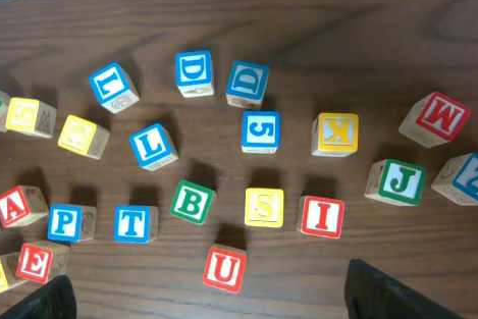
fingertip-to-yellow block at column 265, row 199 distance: 7.0 in.
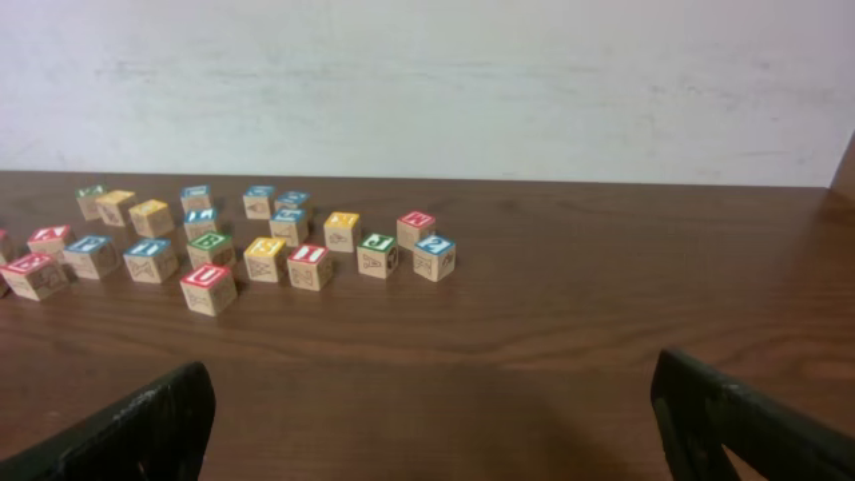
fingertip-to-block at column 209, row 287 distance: 12.3 in.
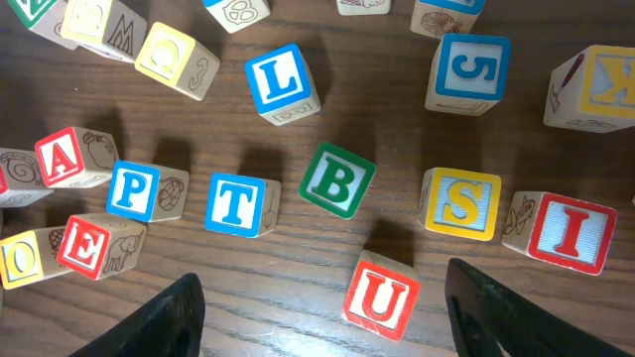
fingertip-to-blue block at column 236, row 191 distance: 3.4 in.
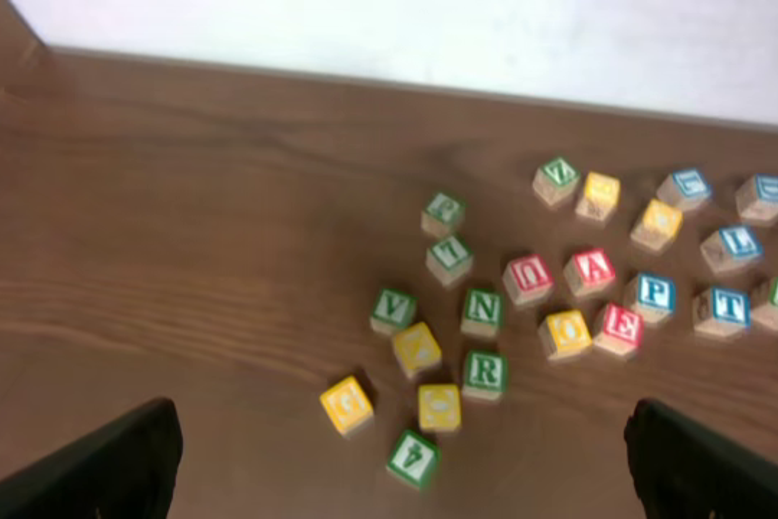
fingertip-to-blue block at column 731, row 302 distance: 16.0 in.
